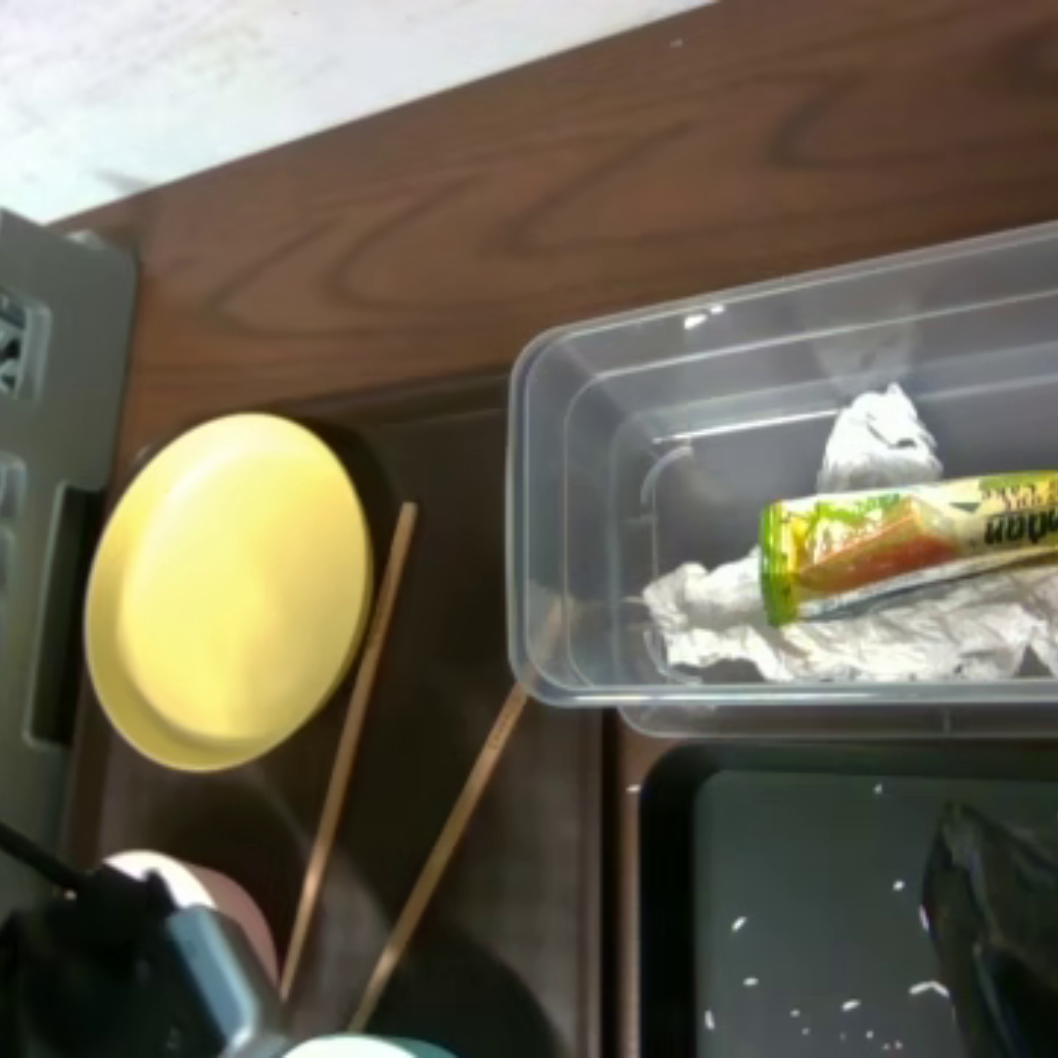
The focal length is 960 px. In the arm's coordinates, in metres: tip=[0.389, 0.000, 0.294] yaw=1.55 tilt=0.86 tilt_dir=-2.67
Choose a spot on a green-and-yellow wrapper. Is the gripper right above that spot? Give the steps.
Green-and-yellow wrapper: at (853, 545)
Going straight down, the gripper lands at: (841, 836)
Offset right in the image: about 0.019 m
Offset up in the image: about 0.099 m
Image right, in the arm's axes = (cos(yaw), sin(yaw)) = (cos(1.55), sin(1.55)) = (0.021, 1.000)
Image up, in the arm's axes = (-sin(yaw), cos(yaw)) = (-1.000, 0.021)
Move = offset right * image right + offset up * image up = 0.019 * (0.021, 1.000) + 0.099 * (-1.000, 0.021) = (-0.099, 0.021) m
New position = tip + move = (0.389, 0.000) + (-0.099, 0.021) = (0.290, 0.021) m
Length of the move = sqrt((-0.099)^2 + 0.021^2) = 0.101 m
Lined up (within 0.02 m)? 0.101 >= 0.02, so no
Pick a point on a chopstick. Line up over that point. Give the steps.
Chopstick: at (409, 509)
Going straight down, the gripper lands at: (841, 836)
Offset right in the image: about -0.183 m
Offset up in the image: about 0.151 m
Image right, in the arm's axes = (cos(yaw), sin(yaw)) = (cos(1.55), sin(1.55)) = (0.021, 1.000)
Image up, in the arm's axes = (-sin(yaw), cos(yaw)) = (-1.000, 0.021)
Move = offset right * image right + offset up * image up = -0.183 * (0.021, 1.000) + 0.151 * (-1.000, 0.021) = (-0.155, -0.180) m
New position = tip + move = (0.389, 0.000) + (-0.155, -0.180) = (0.234, -0.180) m
Length of the move = sqrt((-0.155)^2 + (-0.180)^2) = 0.238 m
Lined up before the move (within 0.02 m)? 0.238 >= 0.02, so no
